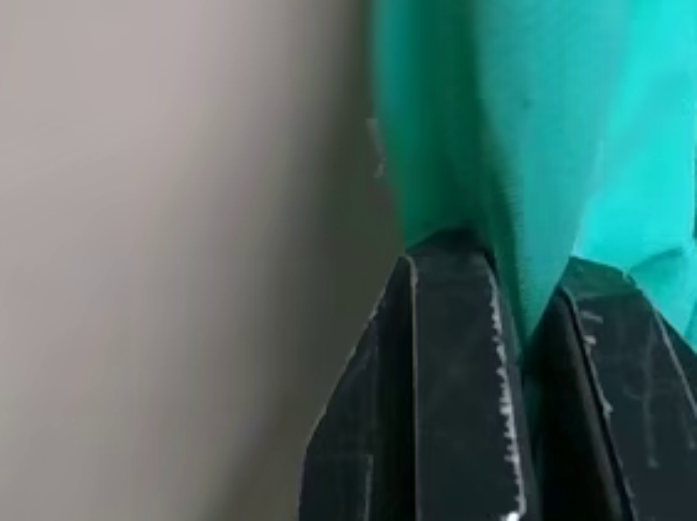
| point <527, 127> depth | 3.2 in |
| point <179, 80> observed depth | 6.4 in |
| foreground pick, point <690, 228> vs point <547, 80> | Point <547, 80> |
